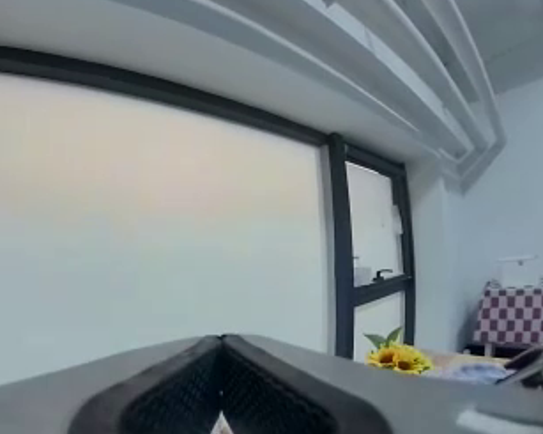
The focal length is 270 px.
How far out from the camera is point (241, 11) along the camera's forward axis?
2.546ft

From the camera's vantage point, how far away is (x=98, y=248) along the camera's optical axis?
71.2 cm

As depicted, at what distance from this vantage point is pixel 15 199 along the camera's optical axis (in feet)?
1.832

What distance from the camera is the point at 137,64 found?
0.746 meters

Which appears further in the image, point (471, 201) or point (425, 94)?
point (471, 201)

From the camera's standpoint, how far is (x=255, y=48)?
30.71 inches

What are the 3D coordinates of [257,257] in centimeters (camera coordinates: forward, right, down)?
(111.7, -5.7, 17.2)

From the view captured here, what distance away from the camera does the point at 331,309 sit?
1379 mm

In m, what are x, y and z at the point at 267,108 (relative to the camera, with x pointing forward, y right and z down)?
(1.155, -0.007, -0.485)

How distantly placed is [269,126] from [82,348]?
3.766 ft

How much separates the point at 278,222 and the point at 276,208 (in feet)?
0.213

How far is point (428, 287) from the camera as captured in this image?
73.72 inches

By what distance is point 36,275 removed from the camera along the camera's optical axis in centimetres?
58.0

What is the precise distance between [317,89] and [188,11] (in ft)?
1.880

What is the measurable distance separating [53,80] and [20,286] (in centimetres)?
67.3

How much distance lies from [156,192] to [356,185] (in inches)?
47.30

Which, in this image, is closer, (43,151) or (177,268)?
(43,151)

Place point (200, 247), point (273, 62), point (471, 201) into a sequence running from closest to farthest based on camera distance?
point (273, 62), point (200, 247), point (471, 201)

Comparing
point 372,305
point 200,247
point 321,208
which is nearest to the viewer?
point 200,247

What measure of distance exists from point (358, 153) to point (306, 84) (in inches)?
29.46

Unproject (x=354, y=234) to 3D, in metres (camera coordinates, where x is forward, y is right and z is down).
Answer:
(1.539, 0.479, 0.102)

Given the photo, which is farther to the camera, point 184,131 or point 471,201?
point 471,201

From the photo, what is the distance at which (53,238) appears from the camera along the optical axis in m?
0.626
